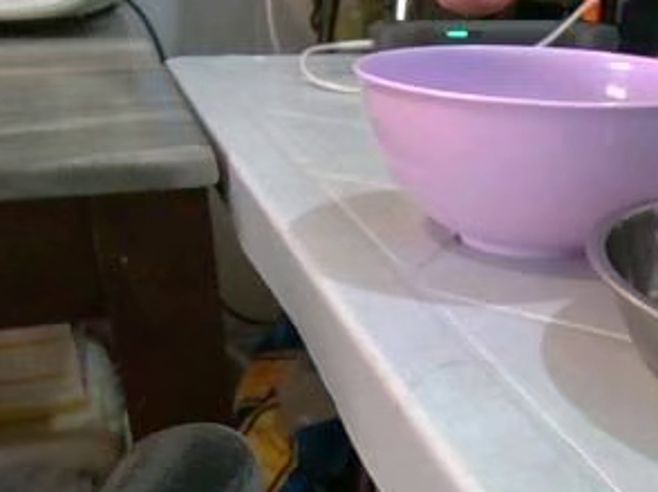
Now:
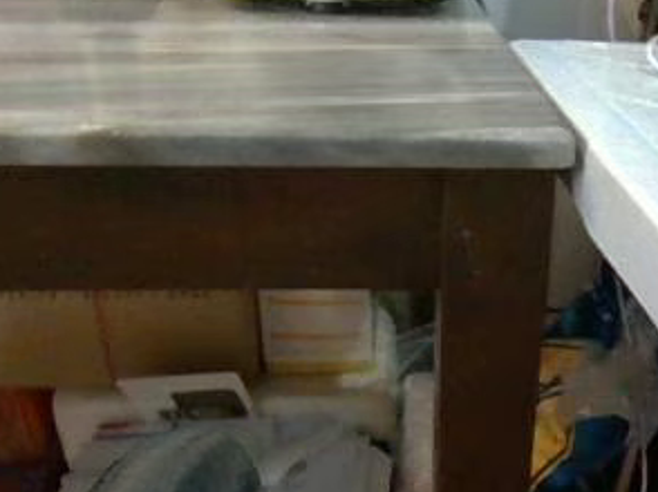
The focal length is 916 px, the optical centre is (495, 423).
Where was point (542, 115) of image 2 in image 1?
[186, 133]
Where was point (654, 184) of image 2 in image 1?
[285, 194]
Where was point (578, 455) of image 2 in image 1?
[307, 462]
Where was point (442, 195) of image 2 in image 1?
[88, 223]
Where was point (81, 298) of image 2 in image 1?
out of view
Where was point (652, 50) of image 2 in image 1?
[305, 61]
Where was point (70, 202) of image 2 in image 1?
out of view
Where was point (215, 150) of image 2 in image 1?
out of view
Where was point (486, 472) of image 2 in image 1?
out of view
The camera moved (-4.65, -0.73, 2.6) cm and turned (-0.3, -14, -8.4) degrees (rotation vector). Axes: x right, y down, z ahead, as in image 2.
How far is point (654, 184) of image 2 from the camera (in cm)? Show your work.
Same point in image 1: (285, 194)
Lens distortion: small
With the camera's turn undone = (285, 194) rotated by (0.3, 14, 8.4) degrees = (547, 182)
Shift in x = 547 - 654 = -107 px
Pixels from centre = 547 - 495 = 52 px
Depth = (focal length * move right - pixels from centre * move ahead) / shift = (916 * (-4.65) - 52 * 2.6) / (-107) = (-4259.4 - 135.2) / (-107) = -4394.6 / (-107) = 41.1 cm
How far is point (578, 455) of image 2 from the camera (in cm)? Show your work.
Same point in image 1: (307, 462)
Lens distortion: small
With the camera's turn undone = (307, 462) rotated by (0.3, 14, 8.4) degrees = (529, 445)
Shift in x = 529 - 578 = -49 px
Pixels from centre = 529 - 495 = 34 px
Depth = (focal length * move right - pixels from centre * move ahead) / shift = (916 * (-4.65) - 34 * 2.6) / (-49) = (-4259.4 - 88.4) / (-49) = -4347.8 / (-49) = 88.7 cm
